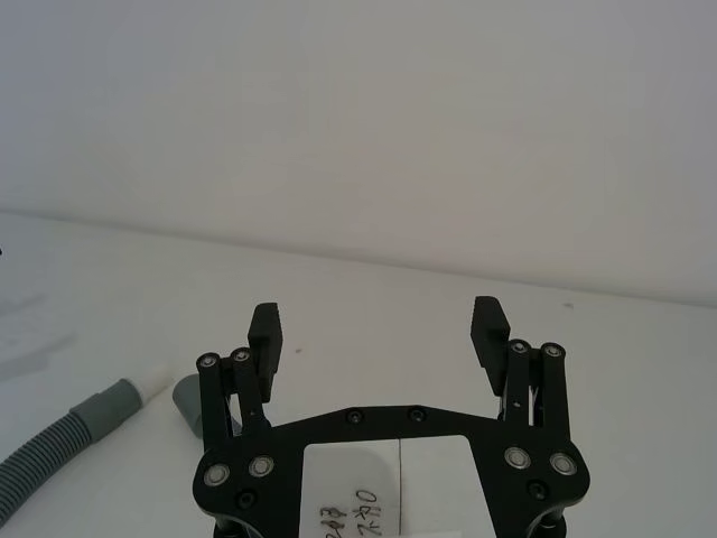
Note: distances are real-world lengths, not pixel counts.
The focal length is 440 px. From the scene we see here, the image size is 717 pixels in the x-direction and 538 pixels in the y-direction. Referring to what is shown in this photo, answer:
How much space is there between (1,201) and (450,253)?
1.769ft

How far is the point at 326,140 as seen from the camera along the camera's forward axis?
1.390 ft

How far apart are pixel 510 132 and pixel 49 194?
51.6cm

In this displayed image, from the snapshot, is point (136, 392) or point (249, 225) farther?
point (249, 225)

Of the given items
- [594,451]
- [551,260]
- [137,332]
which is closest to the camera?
[594,451]

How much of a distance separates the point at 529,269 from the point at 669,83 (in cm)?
19.5

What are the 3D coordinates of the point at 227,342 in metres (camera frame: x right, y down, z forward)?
(-0.108, 0.060, 0.359)

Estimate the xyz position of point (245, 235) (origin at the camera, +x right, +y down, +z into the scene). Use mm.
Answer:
(-130, -37, 500)

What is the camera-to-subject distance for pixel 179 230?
1.681ft

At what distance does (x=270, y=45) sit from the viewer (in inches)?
15.25

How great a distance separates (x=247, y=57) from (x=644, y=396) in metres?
0.438

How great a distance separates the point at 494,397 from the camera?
0.325 m

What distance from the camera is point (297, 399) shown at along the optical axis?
31.4 cm

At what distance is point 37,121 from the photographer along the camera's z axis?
46.4 centimetres

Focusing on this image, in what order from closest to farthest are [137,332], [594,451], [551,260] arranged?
[594,451]
[137,332]
[551,260]

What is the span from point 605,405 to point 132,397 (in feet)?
1.109

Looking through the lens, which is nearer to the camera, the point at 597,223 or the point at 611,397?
the point at 611,397

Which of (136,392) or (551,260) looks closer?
(136,392)

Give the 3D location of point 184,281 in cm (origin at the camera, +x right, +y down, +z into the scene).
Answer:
(-17.1, 1.3, 42.7)

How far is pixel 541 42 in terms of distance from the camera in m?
0.341

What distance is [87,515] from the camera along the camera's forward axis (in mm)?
242

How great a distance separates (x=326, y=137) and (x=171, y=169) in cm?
18.1

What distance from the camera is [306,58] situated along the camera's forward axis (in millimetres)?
387
